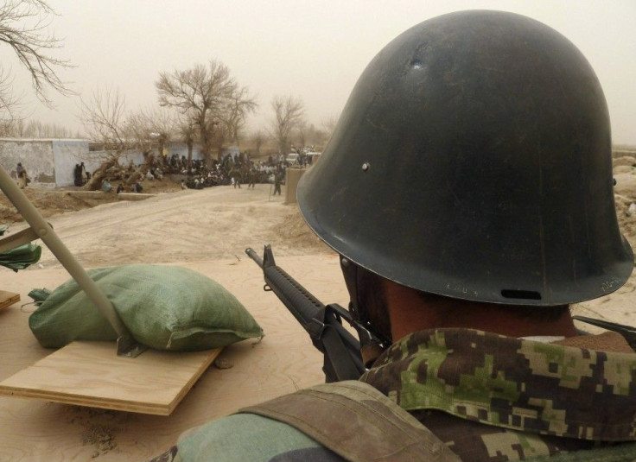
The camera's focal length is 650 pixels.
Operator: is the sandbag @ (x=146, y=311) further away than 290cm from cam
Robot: No.
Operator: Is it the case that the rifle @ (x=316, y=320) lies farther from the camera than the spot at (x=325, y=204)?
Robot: Yes.
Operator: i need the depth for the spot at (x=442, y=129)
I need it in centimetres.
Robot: About 83.2cm.
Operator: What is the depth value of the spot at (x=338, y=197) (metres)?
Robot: About 0.935m.
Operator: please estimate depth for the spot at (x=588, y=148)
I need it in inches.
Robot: About 32.9in.
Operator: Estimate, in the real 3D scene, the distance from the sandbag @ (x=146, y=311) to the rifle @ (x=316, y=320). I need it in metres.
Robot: About 0.494m.
